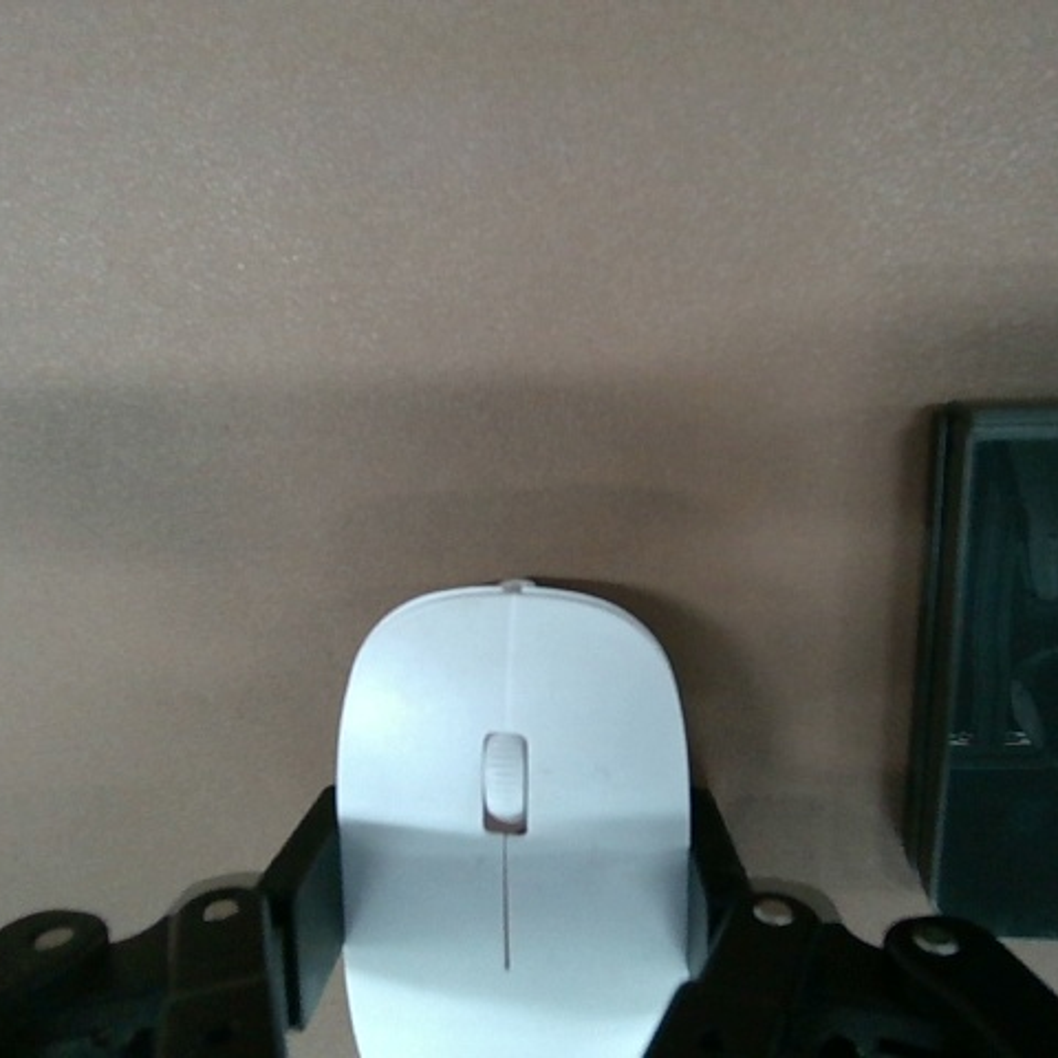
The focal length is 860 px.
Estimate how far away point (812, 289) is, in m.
0.126
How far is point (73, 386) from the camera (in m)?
0.141
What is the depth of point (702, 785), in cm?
14.8
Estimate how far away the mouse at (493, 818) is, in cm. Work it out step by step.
Physical size ~ 5.4 cm
Endpoints: (340, 818), (688, 818)
Size in the image = 688 - 340 = 348 px
Distance = focal length * physical size / size in the image = 860 * 5.4 / 348 = 13.3 cm
